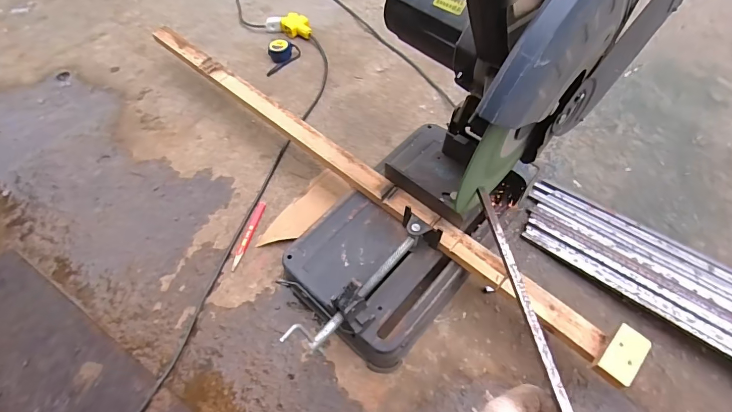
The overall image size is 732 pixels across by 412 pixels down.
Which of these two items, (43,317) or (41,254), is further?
(41,254)

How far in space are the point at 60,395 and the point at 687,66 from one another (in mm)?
1503

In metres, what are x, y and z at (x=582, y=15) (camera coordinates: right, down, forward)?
(0.167, -0.147, 0.300)

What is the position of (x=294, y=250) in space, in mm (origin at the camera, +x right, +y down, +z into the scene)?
(-124, 76, 671)

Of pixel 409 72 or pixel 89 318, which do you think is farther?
pixel 409 72

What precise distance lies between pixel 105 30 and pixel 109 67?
177 millimetres

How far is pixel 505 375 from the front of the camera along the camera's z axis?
64.0 cm

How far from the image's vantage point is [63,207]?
0.80 m

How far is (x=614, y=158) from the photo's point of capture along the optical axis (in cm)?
85.3

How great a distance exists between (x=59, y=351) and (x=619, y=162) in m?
1.13

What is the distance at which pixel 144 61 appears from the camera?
3.396ft

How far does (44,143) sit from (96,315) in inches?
19.14

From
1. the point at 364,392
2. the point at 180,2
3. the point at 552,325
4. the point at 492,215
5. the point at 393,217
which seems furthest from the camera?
the point at 180,2

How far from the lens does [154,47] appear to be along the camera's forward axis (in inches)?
41.89

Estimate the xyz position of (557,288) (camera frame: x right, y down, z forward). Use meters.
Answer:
(0.348, 0.149, 0.706)

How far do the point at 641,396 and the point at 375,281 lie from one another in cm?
45.6

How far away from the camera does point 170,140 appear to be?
0.90 metres

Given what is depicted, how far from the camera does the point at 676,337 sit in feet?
2.17

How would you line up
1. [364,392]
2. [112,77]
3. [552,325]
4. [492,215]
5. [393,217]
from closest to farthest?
[492,215] < [552,325] < [364,392] < [393,217] < [112,77]

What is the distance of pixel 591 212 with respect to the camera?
0.76 meters

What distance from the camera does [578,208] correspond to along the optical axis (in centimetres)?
77.2

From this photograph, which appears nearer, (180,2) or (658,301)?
(658,301)

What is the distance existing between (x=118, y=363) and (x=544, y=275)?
745 millimetres
